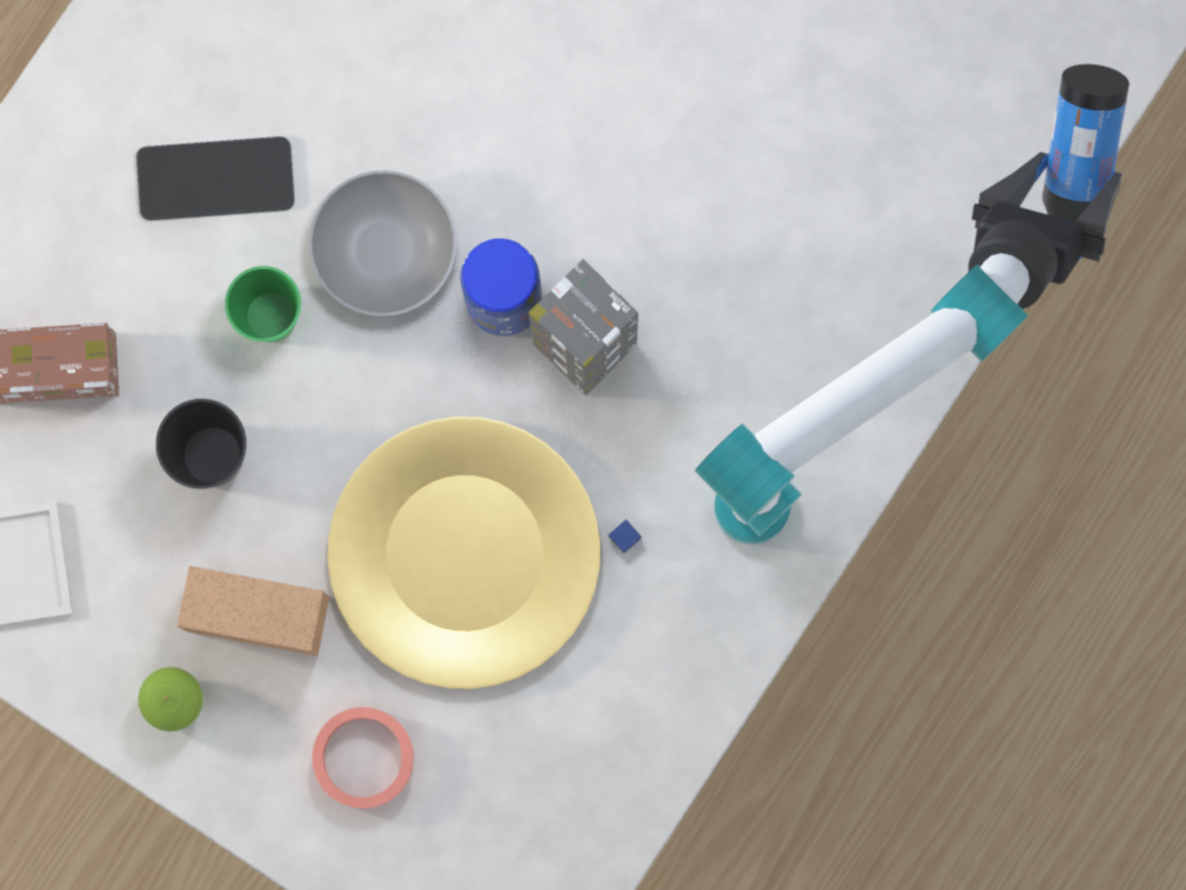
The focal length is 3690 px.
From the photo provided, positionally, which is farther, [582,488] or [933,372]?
[582,488]

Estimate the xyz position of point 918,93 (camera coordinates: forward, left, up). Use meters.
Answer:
(3.634, -0.321, 0.346)

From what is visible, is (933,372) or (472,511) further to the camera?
(472,511)

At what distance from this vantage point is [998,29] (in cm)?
364.1

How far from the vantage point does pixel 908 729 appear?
14.594ft

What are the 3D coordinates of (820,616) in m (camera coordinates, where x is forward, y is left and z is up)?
(4.464, -0.275, -0.207)

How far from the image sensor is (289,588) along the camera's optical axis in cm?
349.9

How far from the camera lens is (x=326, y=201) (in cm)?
358.1

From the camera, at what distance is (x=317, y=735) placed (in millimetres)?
3542

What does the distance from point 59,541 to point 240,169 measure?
0.404 m

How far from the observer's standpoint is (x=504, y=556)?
3580 mm

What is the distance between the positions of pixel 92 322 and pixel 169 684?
1.217ft

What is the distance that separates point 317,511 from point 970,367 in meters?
0.651

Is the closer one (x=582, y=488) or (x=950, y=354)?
(x=950, y=354)

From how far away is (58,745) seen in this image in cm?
445.1

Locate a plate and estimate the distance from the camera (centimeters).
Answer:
(464,552), 358.1 centimeters

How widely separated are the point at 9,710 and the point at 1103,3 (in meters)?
1.640

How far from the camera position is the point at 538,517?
3583 mm
